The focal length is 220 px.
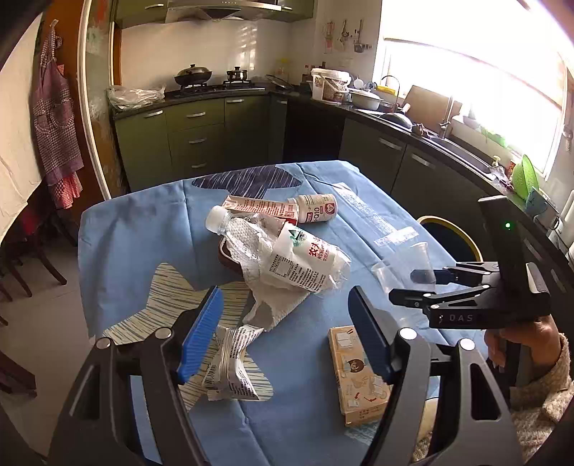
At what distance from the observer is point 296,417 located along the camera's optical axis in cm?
16.1

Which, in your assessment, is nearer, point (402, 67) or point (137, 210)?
point (137, 210)

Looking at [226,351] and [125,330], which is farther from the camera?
[125,330]

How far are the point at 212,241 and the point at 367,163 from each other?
0.966 meters

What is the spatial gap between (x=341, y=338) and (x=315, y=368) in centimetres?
4.4

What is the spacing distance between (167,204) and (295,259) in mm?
285

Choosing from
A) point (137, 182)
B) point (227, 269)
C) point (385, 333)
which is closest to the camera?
point (385, 333)

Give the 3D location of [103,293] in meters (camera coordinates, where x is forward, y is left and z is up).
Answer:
(0.231, 0.264, -0.085)

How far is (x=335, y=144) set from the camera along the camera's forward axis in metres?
1.189

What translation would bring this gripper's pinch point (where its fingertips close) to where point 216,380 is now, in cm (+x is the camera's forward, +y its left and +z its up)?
(3.1, 6.2, -9.7)

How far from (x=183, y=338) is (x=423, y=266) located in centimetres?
23.8

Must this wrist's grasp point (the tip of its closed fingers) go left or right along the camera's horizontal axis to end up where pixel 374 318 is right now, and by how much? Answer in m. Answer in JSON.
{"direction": "right", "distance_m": 0.040}

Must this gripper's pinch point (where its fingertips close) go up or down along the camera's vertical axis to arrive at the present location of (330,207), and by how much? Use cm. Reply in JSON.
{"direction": "up", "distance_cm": 8.2}

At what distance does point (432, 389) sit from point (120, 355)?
0.993 feet

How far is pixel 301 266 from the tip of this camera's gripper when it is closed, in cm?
10.4

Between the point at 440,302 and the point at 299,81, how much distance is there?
7.658ft

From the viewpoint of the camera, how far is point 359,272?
1.011ft

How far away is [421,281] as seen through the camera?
8.17 inches

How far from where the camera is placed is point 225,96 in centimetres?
141.8

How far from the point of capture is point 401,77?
3.856 ft

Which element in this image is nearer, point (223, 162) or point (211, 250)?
point (211, 250)

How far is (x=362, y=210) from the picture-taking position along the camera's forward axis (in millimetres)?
429

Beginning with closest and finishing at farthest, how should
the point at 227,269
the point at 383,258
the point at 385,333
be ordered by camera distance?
1. the point at 385,333
2. the point at 227,269
3. the point at 383,258

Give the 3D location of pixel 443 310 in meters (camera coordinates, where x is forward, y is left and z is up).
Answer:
(0.139, -0.130, -0.062)

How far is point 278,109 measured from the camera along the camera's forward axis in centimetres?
154.9

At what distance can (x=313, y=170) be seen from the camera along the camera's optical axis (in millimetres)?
499

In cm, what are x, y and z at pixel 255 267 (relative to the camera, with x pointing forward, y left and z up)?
(26.1, 3.6, -3.9)
